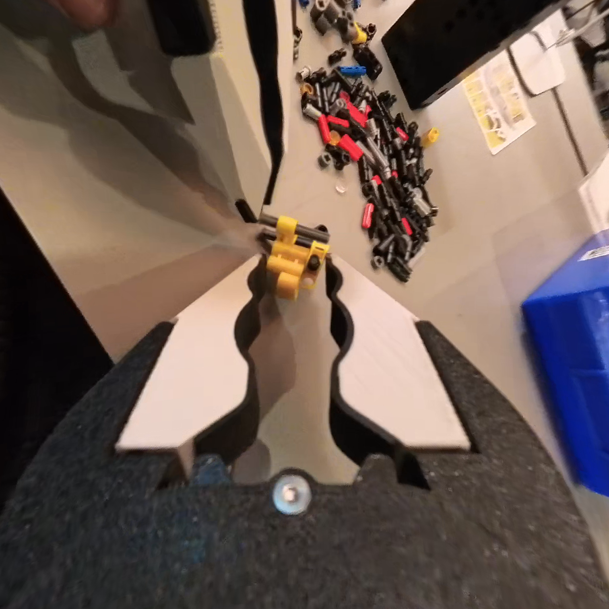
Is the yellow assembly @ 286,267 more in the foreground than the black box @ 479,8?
Yes
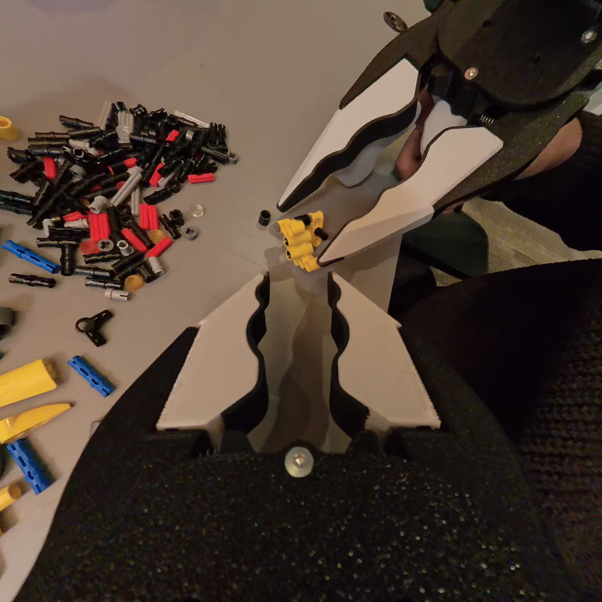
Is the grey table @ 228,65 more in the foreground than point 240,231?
No
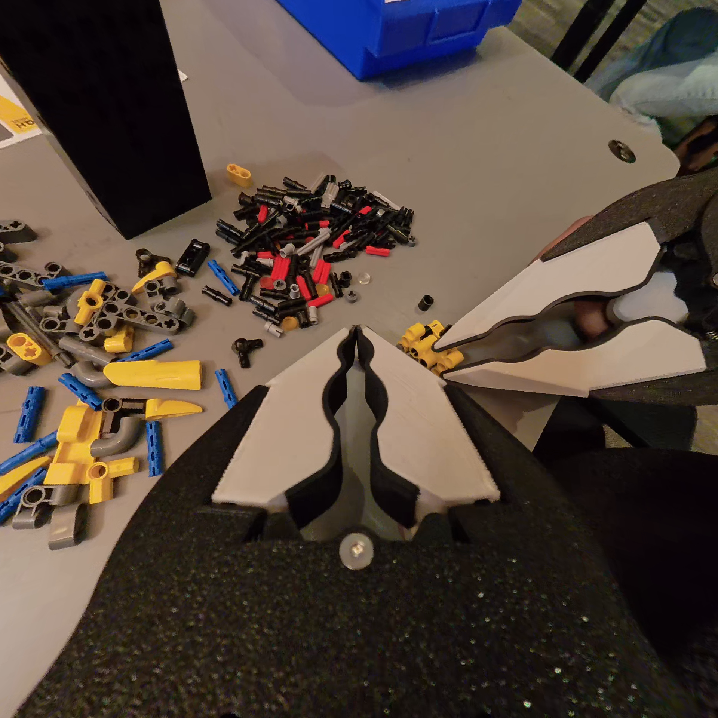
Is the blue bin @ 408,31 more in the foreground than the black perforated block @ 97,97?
No
